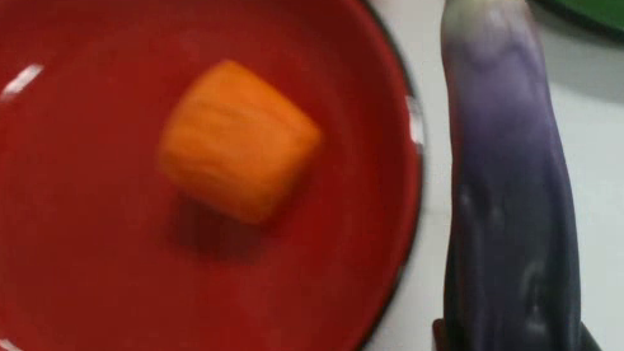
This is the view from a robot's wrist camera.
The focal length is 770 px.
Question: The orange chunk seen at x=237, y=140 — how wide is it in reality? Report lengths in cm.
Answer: 5.2 cm wide.

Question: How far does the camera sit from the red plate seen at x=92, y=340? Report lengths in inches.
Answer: Approximately 12.6 in.

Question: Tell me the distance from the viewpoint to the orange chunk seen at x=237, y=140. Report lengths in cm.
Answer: It's roughly 28.8 cm from the lens.

